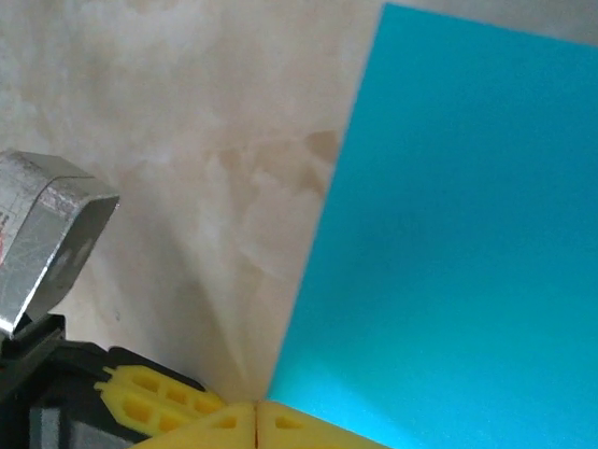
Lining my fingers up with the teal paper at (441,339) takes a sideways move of 4.3 cm right.
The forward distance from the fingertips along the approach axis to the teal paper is 1.2 cm.
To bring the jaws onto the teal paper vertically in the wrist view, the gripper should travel 1.4 cm up.
